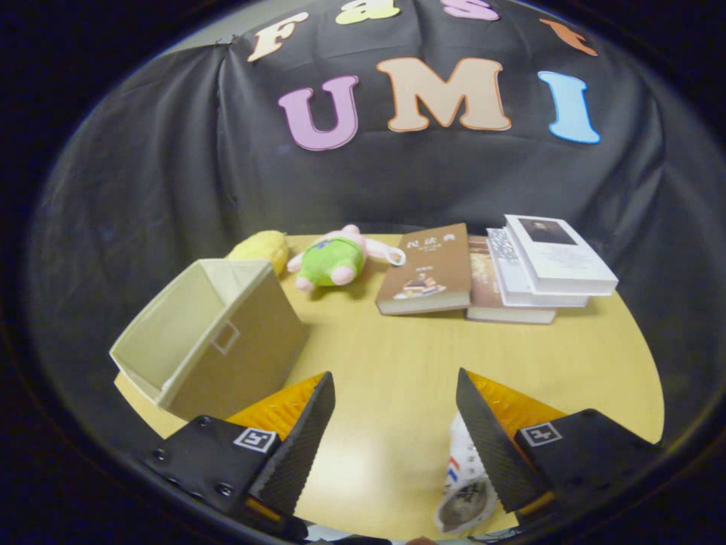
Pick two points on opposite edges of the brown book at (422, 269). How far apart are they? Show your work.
True size ~ 16.8 cm
Edge pixels: (386, 273), (469, 265)
Size in pixels = sqrt((469 - 386)**2 + (273 - 265)**2) = 83 px
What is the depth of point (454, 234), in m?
0.573
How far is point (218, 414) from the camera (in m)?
0.201
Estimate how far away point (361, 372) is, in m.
0.365
